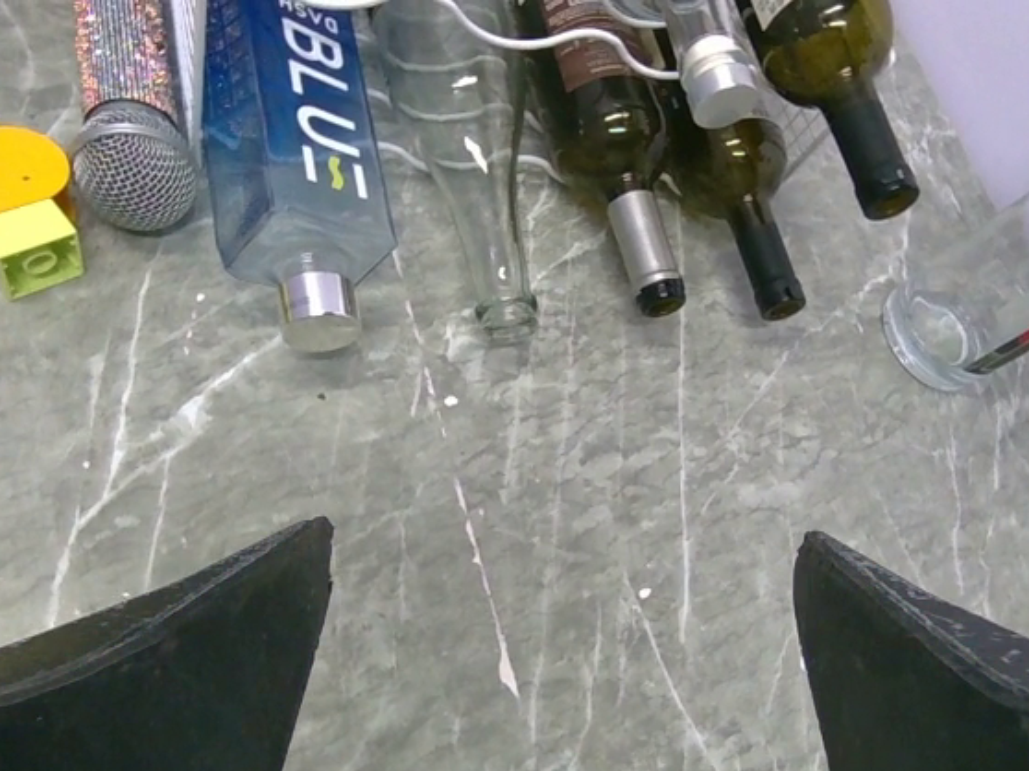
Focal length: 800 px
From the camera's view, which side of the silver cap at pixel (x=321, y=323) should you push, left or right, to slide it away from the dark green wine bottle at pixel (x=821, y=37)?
right
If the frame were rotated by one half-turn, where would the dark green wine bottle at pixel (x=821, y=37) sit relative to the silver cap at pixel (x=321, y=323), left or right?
left
